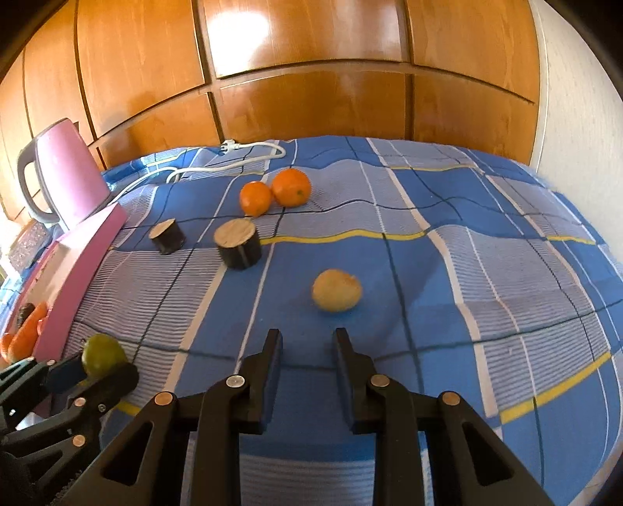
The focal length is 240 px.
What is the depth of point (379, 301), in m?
0.14
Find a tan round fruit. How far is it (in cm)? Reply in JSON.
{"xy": [337, 290], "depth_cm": 13.0}
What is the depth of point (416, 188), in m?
0.25
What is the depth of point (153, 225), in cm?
25.6
